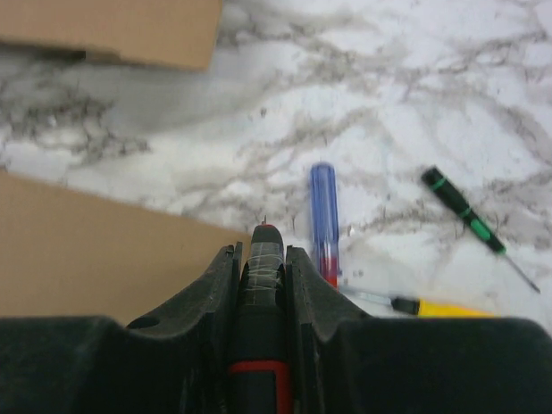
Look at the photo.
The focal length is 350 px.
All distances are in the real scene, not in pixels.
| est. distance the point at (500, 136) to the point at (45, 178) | 41.8 centimeters |
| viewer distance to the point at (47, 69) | 31.6 centimeters |
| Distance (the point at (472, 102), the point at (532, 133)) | 6.6 centimeters |
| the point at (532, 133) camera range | 33.4 centimeters |
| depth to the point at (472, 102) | 33.5 centimeters |
